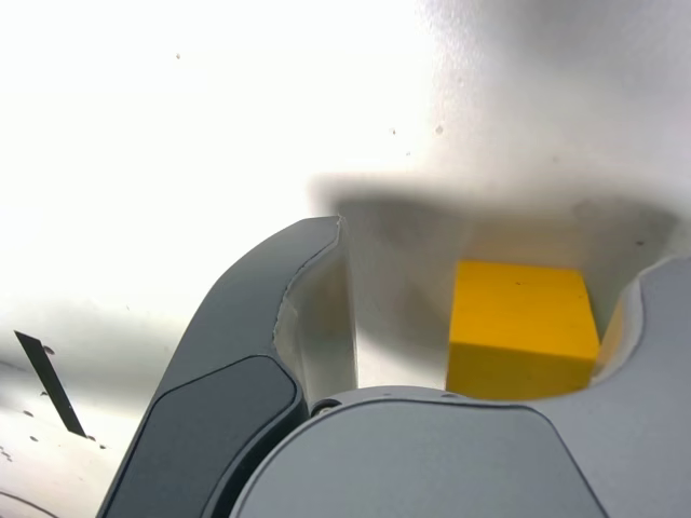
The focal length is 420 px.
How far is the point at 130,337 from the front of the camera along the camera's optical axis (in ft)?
0.817

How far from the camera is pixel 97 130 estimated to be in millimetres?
159

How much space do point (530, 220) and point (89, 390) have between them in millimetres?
326

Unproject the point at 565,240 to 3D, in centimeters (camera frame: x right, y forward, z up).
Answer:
(7.2, 13.5, 0.6)

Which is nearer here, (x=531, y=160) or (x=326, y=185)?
(x=531, y=160)

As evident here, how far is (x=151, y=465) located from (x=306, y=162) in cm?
10.5

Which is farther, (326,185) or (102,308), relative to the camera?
(102,308)

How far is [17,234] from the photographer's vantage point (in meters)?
0.216

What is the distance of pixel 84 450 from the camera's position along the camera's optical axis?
1.332 feet

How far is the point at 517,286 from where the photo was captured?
135 millimetres

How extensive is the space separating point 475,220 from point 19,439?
530mm

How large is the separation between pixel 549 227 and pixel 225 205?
0.383 ft

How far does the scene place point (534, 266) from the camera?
5.66 inches

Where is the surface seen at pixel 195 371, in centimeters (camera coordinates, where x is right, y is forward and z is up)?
(-2.6, 7.4, -2.0)

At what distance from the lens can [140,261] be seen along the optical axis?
202 millimetres

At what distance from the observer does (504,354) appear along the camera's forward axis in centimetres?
11.3

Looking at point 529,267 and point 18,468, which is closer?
point 529,267

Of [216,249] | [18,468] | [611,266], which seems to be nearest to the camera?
[611,266]

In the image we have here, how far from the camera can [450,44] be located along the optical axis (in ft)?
0.360

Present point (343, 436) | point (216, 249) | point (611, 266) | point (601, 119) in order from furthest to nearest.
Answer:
point (216, 249) > point (611, 266) > point (601, 119) > point (343, 436)

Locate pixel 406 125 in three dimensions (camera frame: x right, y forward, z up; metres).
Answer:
(0.019, 0.126, 0.040)

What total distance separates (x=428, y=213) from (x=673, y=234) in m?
0.072
